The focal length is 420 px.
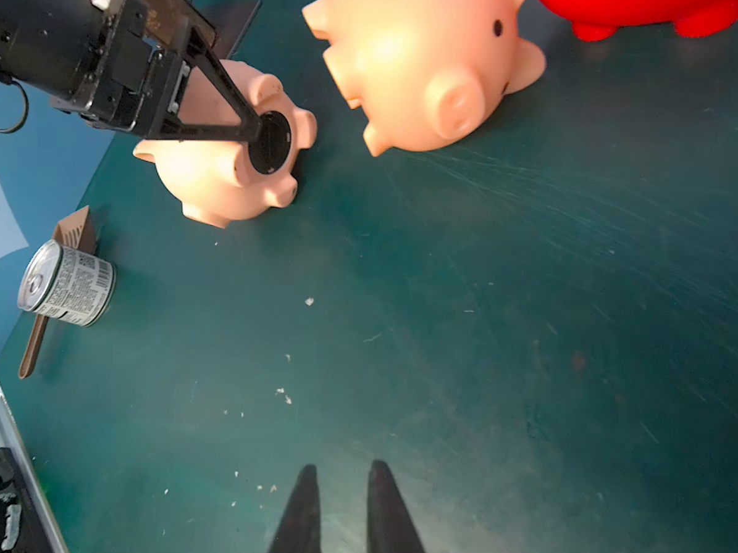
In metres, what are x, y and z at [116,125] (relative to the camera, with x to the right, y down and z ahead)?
(-0.137, -0.076, 0.210)

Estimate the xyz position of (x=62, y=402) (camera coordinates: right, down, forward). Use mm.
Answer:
(-328, 125, 421)

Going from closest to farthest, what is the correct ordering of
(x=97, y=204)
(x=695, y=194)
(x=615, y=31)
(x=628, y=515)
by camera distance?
(x=628, y=515)
(x=695, y=194)
(x=615, y=31)
(x=97, y=204)

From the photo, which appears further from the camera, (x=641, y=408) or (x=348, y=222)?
(x=348, y=222)

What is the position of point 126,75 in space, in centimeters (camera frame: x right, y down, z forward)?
(-12.7, -9.8, 20.2)

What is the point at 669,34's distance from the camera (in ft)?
0.773

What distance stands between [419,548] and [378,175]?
0.256m

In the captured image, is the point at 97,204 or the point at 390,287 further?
the point at 97,204

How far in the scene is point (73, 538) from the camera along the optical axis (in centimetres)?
34.1

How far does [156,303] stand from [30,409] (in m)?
0.222

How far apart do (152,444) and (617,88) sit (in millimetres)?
398

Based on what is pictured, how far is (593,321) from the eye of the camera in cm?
20.8

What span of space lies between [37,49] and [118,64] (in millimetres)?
37

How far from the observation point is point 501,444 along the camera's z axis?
210mm

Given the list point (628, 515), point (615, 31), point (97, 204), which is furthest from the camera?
point (97, 204)

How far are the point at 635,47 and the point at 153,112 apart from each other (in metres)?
0.269

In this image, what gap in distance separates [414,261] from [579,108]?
123mm

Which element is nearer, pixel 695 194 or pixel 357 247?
pixel 695 194

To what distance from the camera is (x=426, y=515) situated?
0.705 feet

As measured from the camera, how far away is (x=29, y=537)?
35.6cm

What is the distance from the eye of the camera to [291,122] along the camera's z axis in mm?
308

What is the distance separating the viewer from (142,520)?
1.012 ft

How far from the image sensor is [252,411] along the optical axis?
11.44 inches
